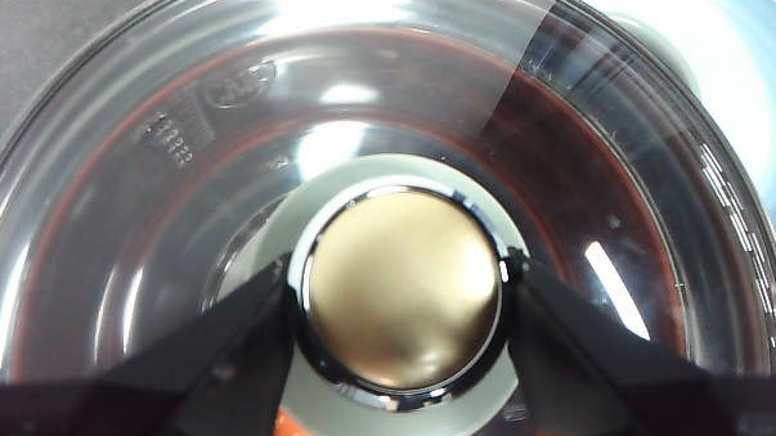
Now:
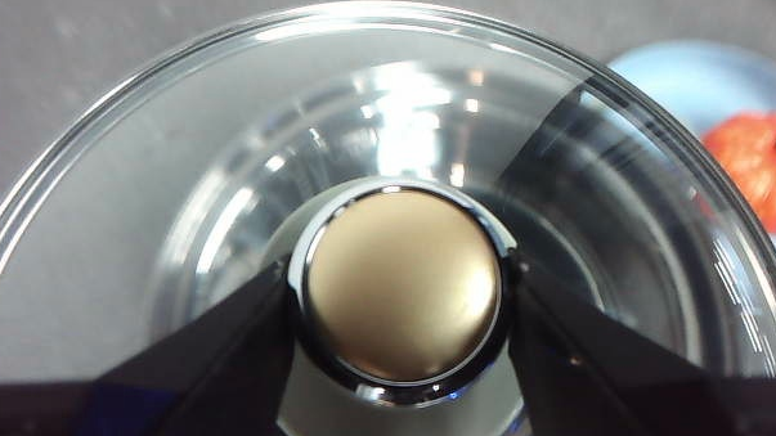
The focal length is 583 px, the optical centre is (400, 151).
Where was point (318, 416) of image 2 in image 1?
moved
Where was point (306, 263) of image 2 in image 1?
moved
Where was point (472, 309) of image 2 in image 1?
moved
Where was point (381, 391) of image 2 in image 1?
moved
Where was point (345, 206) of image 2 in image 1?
moved
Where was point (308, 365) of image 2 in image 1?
moved
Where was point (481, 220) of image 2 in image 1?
moved
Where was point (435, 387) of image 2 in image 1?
moved
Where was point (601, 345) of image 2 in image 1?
on the gripper
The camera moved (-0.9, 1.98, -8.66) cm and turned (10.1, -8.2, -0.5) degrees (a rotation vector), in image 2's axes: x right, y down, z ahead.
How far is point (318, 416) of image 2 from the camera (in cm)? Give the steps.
In image 1: it moved, so can't triangulate
Estimated depth ~ 11.4 cm
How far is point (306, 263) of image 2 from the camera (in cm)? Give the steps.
In image 1: it moved, so can't triangulate
Estimated depth ~ 11.2 cm
